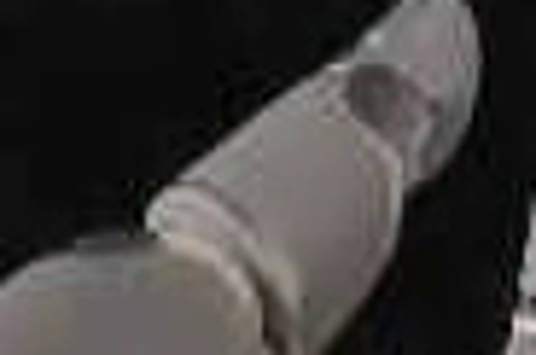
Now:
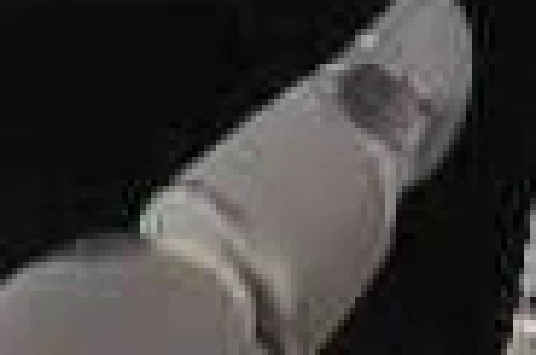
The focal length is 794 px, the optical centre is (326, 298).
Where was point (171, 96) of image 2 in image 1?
[174, 100]
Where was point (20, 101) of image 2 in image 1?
[22, 105]
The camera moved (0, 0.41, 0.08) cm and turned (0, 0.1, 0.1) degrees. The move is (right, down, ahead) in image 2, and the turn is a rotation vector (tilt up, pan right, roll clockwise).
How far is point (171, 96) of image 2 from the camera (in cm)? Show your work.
Same point in image 1: (174, 100)
Lens distortion: too large to triangulate
Estimated depth ≈ 77.1 cm
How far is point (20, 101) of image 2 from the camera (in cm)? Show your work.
Same point in image 1: (22, 105)
Lens distortion: too large to triangulate
Estimated depth ≈ 79.3 cm
